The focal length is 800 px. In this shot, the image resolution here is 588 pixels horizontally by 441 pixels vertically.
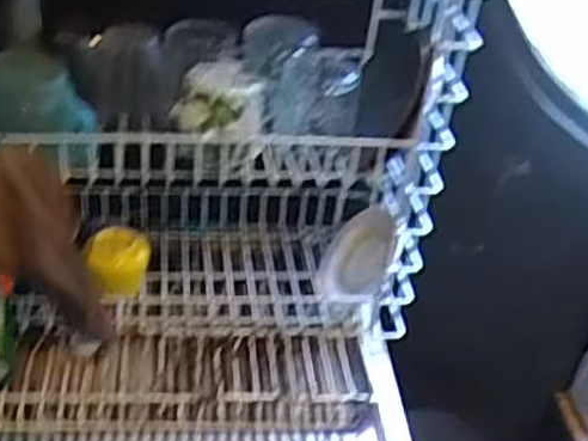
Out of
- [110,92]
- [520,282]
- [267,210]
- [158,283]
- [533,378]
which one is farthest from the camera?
[533,378]

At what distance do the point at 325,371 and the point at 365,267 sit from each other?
0.16 m

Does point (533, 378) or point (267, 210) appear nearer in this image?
point (267, 210)

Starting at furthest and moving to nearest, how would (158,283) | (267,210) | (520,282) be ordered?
(520,282) > (267,210) > (158,283)

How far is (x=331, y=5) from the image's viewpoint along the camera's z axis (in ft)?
2.63

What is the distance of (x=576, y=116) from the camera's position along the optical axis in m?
1.04

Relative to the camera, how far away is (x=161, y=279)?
0.94 meters

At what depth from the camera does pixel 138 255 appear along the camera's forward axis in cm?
85.5

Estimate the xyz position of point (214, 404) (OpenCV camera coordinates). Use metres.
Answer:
(-0.080, 0.185, 0.794)

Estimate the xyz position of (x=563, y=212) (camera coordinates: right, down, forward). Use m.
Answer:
(0.353, -0.010, 1.114)

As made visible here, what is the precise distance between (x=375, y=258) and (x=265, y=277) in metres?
0.14

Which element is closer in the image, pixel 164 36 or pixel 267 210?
pixel 164 36

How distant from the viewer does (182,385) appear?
83.9 centimetres

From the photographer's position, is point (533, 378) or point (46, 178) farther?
point (533, 378)

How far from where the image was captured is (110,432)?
2.538 feet

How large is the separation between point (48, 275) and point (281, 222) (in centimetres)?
39.1

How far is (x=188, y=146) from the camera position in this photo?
731mm

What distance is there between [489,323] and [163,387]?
21.78 inches

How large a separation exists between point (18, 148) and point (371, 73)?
391mm

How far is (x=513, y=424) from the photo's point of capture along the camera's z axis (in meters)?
1.31

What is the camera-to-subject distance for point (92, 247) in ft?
2.83

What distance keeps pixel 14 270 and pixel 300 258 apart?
0.40 m

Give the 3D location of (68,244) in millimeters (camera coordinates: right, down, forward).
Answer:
(-215, 23, 749)
